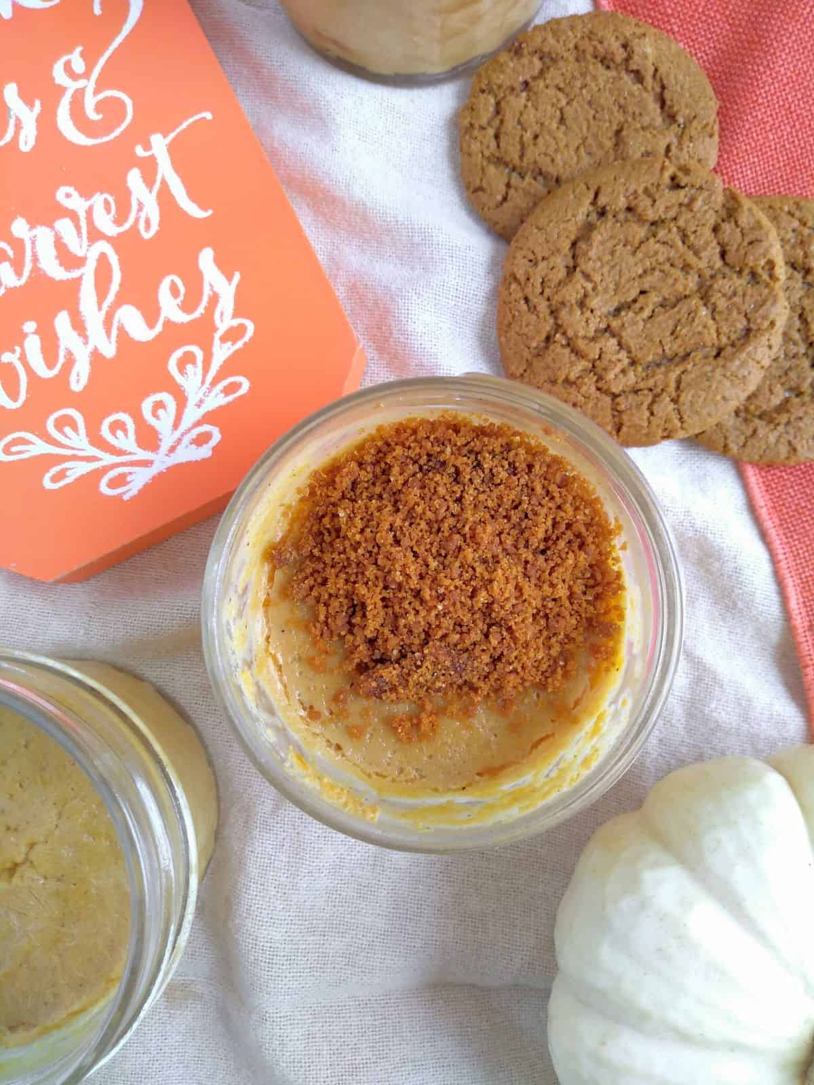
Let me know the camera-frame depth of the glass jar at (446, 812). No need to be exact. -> 26 centimetres
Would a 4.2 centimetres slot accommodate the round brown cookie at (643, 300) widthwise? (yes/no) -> no
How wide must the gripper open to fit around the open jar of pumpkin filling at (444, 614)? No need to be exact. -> 9 centimetres
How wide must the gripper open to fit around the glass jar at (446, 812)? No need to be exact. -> 8 centimetres
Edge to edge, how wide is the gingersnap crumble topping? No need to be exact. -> 6 centimetres
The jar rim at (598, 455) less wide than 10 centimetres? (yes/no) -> yes
